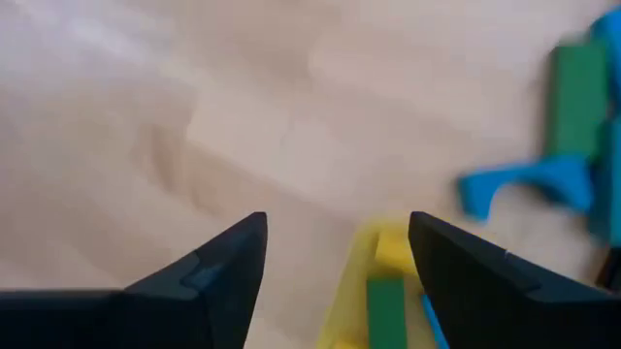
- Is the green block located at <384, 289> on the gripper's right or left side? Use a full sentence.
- Relative to my fingers, the green block located at <384, 289> is on my right.
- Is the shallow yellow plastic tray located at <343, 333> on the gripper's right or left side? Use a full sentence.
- Relative to my fingers, the shallow yellow plastic tray located at <343, 333> is on my right.
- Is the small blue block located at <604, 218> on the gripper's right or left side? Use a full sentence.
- Relative to my fingers, the small blue block located at <604, 218> is on my right.
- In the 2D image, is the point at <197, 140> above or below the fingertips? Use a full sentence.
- In the 2D image, the point at <197, 140> is above the fingertips.
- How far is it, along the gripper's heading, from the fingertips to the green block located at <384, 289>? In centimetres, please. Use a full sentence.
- The gripper's remaining advance to be level with the green block located at <384, 289> is 7.2 centimetres.
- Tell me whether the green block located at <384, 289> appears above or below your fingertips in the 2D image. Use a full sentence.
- The green block located at <384, 289> appears below the fingertips in the 2D image.
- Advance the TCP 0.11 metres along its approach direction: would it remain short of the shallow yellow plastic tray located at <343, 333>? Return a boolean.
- false
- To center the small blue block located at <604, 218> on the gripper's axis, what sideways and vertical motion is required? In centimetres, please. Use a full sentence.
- The in-plane displacement from the gripper axis to the small blue block located at <604, 218> amounts to 15.4 centimetres right and 2.9 centimetres down.
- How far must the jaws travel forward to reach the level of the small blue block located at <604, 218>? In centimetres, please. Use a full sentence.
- Depth-wise, along the approach, the small blue block located at <604, 218> lies in front of the fingers by 5.7 centimetres.
